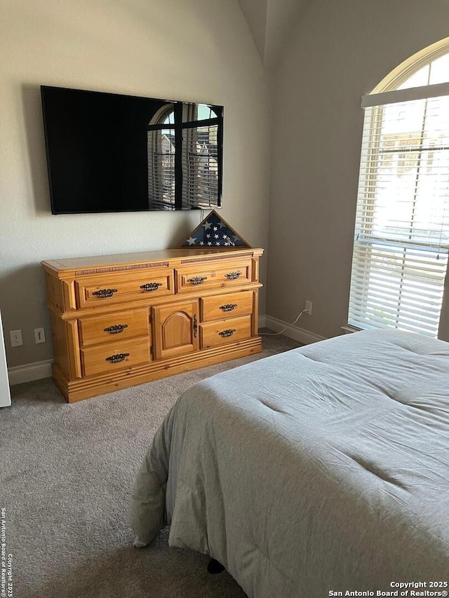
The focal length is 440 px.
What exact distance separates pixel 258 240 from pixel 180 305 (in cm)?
127

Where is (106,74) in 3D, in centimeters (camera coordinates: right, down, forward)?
(-80, -152, 302)

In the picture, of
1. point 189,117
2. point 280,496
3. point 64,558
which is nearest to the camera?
point 280,496

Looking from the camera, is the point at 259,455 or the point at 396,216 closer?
the point at 259,455

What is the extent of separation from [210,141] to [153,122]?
52 cm

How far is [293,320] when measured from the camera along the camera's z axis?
4.01 m

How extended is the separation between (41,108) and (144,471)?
2386 mm

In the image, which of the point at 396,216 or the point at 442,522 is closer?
the point at 442,522

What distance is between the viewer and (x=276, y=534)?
1.14 meters

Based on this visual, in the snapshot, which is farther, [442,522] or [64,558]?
[64,558]

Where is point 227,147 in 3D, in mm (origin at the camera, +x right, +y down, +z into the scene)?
(26, -1268, 3719)

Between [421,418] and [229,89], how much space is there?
313 cm

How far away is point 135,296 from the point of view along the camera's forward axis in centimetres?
297

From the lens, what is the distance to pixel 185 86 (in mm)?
3385

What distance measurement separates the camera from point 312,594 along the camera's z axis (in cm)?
104

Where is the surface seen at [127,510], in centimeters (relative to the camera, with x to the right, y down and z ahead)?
(-42, 91, 191)

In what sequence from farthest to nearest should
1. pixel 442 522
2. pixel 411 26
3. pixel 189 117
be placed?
pixel 189 117, pixel 411 26, pixel 442 522

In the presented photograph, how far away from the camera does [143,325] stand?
3.04 meters

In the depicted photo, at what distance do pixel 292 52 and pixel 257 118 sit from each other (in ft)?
1.85

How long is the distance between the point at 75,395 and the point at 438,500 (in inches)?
92.2

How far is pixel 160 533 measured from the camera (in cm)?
179

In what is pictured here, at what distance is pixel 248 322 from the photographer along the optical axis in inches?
142

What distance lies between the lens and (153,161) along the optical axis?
329 cm
